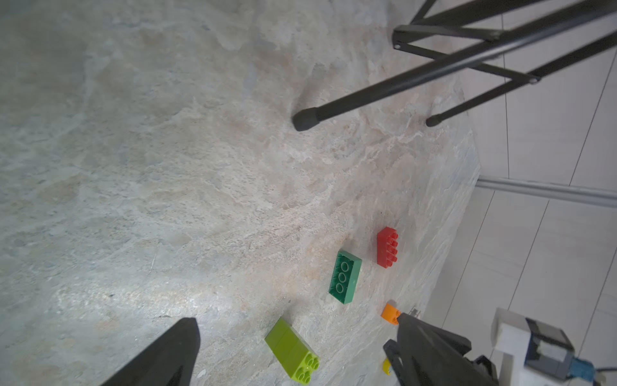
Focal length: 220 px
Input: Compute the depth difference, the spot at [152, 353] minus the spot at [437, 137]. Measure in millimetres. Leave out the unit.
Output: -350
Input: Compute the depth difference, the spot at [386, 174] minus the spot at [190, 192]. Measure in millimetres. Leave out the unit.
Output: 169
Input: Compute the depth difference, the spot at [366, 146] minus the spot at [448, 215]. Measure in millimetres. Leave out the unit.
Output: -291
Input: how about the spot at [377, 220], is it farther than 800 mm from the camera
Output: nope
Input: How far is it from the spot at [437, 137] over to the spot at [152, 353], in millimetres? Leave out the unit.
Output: 502
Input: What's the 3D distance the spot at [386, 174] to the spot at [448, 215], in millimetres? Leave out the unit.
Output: 370
